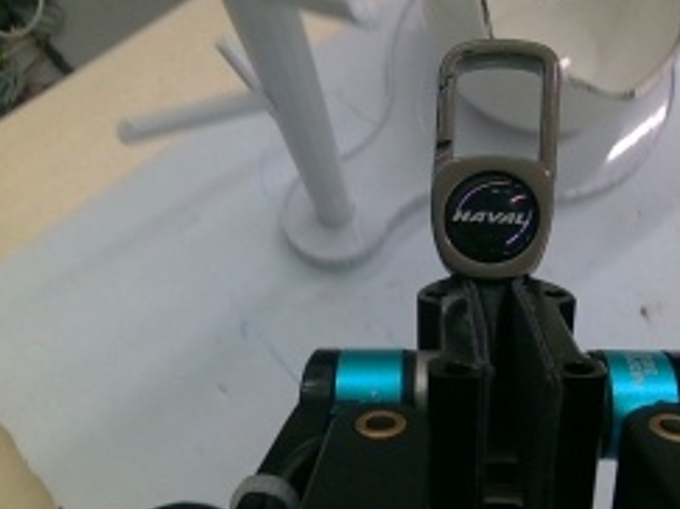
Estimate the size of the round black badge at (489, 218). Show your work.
True size ≈ 1.8 cm
Edges: (446, 218), (535, 218)
Apparent size = 535 - 446 = 89 px
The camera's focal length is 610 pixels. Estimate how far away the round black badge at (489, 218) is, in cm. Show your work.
Distance from the camera = focal length · true size / apparent size = 610 · 1.8 / 89 = 12.3 cm
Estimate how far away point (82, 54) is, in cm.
101.8
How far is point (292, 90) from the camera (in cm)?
20.4
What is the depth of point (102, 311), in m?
0.325
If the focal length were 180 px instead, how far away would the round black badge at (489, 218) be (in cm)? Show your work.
Distance from the camera = focal length · true size / apparent size = 180 · 1.8 / 89 = 3.6 cm
